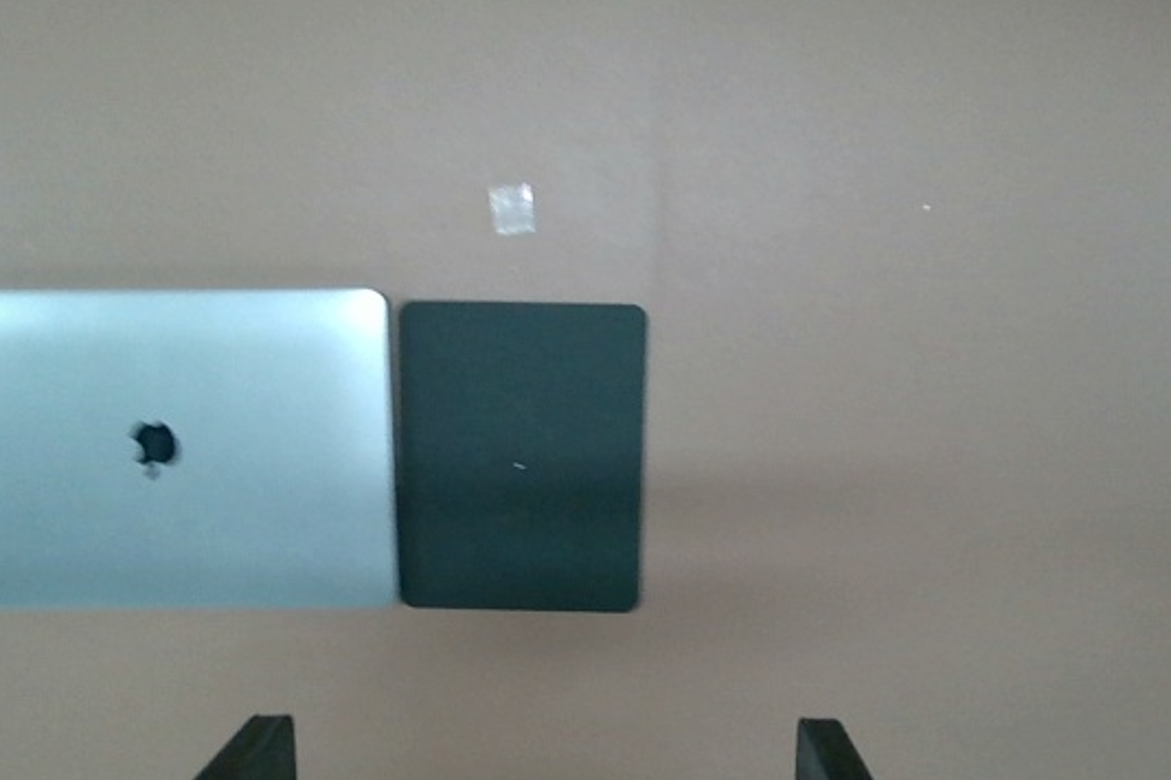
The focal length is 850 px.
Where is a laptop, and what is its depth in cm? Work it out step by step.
Location: (148, 450)
Edges: (154, 293), (156, 606)
Size in the image = sqrt((156 - 154)^2 + (606 - 293)^2) = 313 px
Physical size ≈ 21.0 cm
Distance from the camera = focal length * physical size / size in the image = 850 * 21.0 / 313 = 57.0 cm
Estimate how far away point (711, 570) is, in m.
0.57
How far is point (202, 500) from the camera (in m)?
0.56
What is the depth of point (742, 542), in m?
0.57
